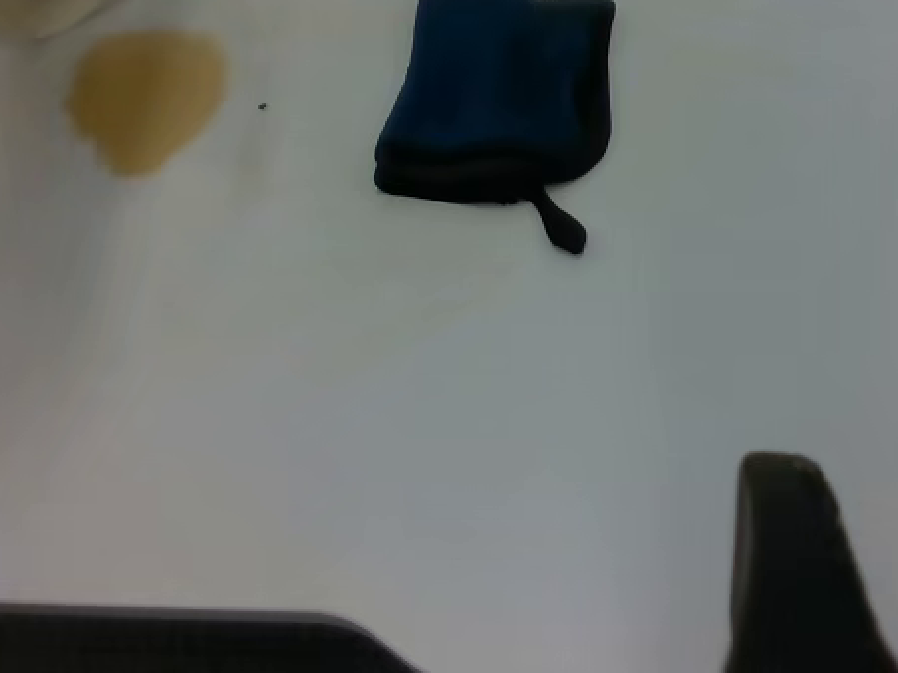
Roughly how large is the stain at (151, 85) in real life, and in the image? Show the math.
True span ≈ 7.9 cm
Endpoints: (90, 139), (208, 36)
Span in the image = √((208 − 90)² + (139 − 36)²) = 157 px
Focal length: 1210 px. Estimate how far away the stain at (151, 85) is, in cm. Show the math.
Depth = focal length × true span / span in the image = 1210 × 7.9 / 157 = 60.9 cm
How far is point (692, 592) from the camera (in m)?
0.449
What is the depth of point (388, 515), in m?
0.476
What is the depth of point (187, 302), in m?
0.538
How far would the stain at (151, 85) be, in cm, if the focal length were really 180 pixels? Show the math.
Depth = focal length × true span / span in the image = 180 × 7.9 / 157 = 9.1 cm
